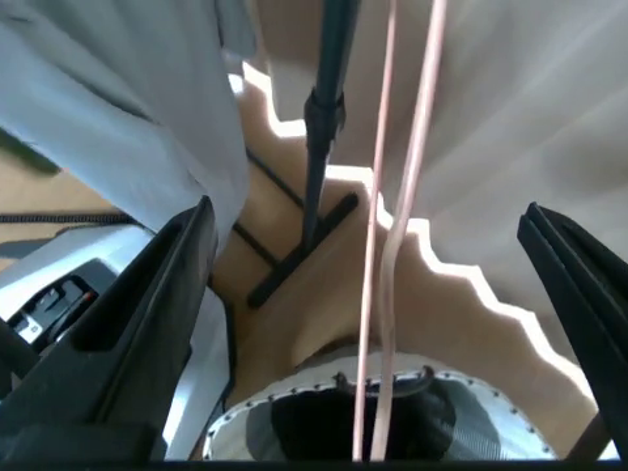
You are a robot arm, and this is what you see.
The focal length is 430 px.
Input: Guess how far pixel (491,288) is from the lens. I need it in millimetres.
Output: Approximately 1066 millimetres.
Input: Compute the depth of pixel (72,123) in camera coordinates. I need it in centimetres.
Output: Approximately 27.3 centimetres.
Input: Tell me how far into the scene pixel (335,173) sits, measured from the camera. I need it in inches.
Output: Approximately 43.1 inches.
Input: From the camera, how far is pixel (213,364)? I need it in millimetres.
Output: Approximately 818 millimetres.
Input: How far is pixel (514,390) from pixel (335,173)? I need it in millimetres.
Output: Approximately 715 millimetres.
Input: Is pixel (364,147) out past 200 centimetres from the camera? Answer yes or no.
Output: No.
